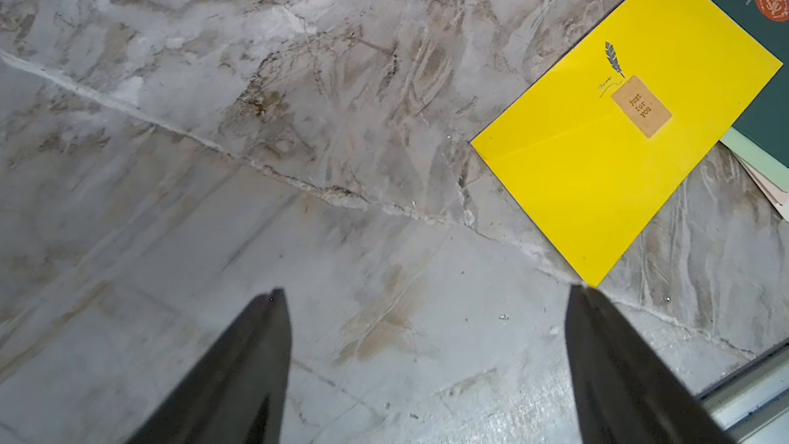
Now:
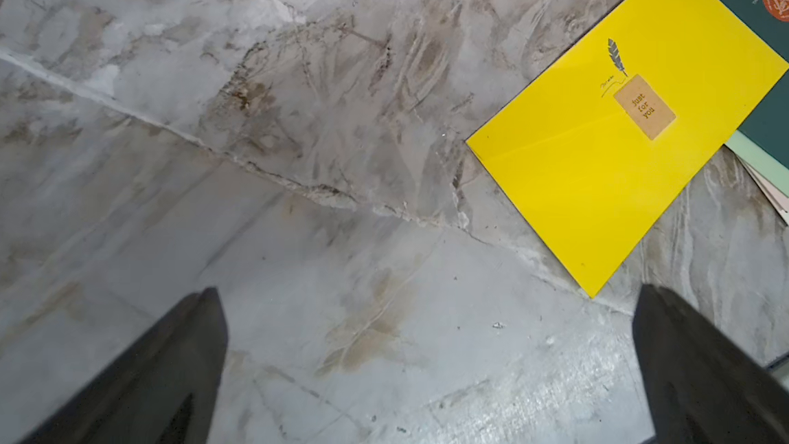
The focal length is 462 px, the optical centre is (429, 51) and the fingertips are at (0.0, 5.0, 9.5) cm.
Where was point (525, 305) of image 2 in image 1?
[529, 297]
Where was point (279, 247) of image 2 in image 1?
[296, 245]
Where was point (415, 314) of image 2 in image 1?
[425, 307]
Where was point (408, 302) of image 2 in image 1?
[418, 295]
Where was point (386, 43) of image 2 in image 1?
[393, 51]
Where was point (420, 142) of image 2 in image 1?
[427, 144]
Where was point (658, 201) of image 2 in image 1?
[656, 196]
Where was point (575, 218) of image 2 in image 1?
[576, 214]
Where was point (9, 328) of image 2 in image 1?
[47, 324]
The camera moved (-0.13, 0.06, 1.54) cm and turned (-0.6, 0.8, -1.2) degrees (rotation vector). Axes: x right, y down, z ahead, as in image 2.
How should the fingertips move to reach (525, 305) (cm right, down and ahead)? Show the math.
In image 1: (529, 297)
Lens distortion: small
Corrected for the turn = (529, 297) rotated by (0.6, -0.8, 1.2) degrees = (517, 292)
Parallax in y = 292 - 305 = -13 px
Pixels from centre = 292 - 51 = 241 px
Depth = (focal length * move down - pixels from centre * move ahead) / parallax = (462 * 0.06 - 241 * 1.54) / (-13) = (27.72 - 371.14) / (-13) = -343.42 / (-13) = 26.4 cm
Right of the camera ~ 5.5 cm
Down from the camera ~ 13.5 cm
From the fingertips = (right, down, depth) - fingertips = (5.5, 13.5, 26.4) - (0.0, 5.0, 9.5) = (5.5, 8.5, 16.9) cm
If I closed now, would that point be between the fingertips? no
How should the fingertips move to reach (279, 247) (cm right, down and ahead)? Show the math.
In image 1: (296, 245)
Lens distortion: small
Corrected for the turn = (296, 245) rotated by (0.6, -0.8, 1.2) degrees = (286, 237)
Parallax in y = 237 - 247 = -10 px
Pixels from centre = 237 - 51 = 186 px
Depth = (focal length * move down - pixels from centre * move ahead) / parallax = (462 * 0.06 - 186 * 1.54) / (-10) = (27.72 - 286.44) / (-10) = -258.72 / (-10) = 25.9 cm
Right of the camera ~ -8.4 cm
Down from the camera ~ 10.2 cm
From the fingertips = (right, down, depth) - fingertips = (-8.4, 10.2, 25.9) - (0.0, 5.0, 9.5) = (-8.4, 5.2, 16.4) cm
If I closed now, would that point be between the fingertips? no
